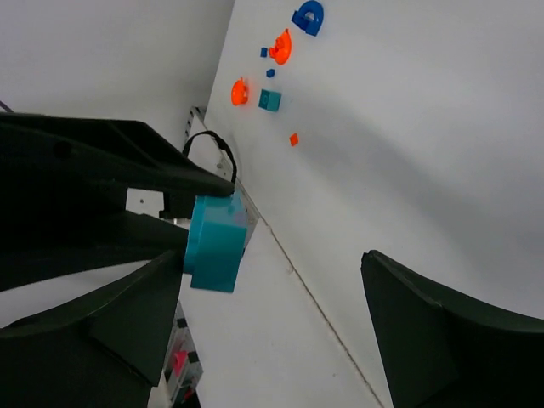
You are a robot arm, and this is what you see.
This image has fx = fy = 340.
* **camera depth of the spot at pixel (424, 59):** 35.0 centimeters
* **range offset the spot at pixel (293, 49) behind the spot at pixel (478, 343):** 46.7 centimeters
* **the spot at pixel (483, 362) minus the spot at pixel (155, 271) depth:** -5.0 centimeters
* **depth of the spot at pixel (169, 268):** 13.0 centimeters
